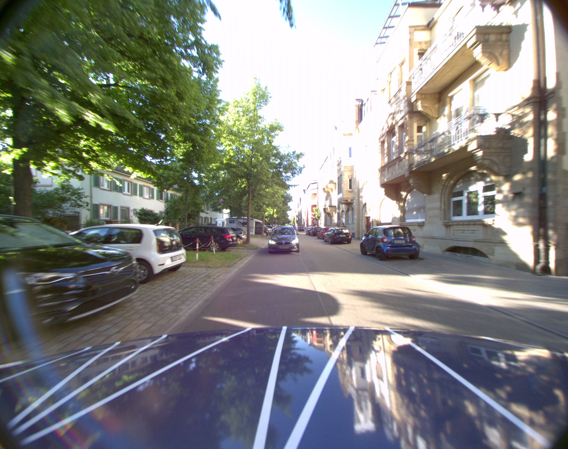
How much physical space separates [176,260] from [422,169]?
10.7 m

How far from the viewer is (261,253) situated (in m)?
12.3

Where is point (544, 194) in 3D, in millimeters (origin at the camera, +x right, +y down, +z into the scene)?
(7657, -962, 5895)

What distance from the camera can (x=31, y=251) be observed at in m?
3.29

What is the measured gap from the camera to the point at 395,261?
29.9 ft

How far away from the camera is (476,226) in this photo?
774cm

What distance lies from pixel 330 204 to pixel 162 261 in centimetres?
3151

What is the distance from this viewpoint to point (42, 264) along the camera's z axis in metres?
2.91

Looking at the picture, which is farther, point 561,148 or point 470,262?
point 470,262

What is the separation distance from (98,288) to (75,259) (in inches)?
32.8

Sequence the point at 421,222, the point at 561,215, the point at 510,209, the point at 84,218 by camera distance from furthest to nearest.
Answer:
the point at 84,218, the point at 421,222, the point at 510,209, the point at 561,215

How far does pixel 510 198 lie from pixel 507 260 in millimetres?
2043

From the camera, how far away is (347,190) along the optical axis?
22.1 m

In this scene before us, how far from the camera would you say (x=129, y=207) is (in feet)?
67.7

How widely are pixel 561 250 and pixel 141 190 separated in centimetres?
2944

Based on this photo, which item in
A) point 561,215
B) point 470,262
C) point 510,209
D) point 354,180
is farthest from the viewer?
point 354,180

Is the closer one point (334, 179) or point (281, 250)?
point (281, 250)

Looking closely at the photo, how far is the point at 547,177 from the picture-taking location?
19.4ft

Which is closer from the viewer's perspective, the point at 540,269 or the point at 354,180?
the point at 540,269

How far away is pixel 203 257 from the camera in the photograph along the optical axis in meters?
8.34

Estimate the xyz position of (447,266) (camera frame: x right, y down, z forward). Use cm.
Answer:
(631, 155, 773)

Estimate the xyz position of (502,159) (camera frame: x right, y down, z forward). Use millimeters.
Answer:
(7132, -2198, 6549)

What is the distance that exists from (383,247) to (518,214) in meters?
4.09
